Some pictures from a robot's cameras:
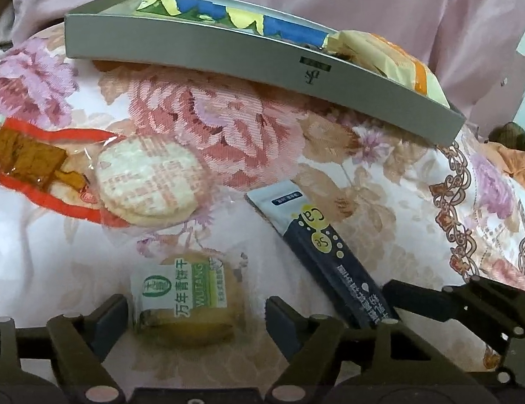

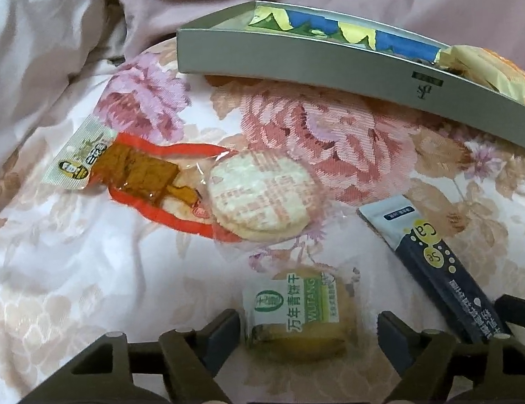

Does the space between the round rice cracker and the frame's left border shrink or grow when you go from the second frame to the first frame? shrink
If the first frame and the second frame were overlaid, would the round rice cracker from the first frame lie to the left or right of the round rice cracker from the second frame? left
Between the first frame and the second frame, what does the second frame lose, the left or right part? right
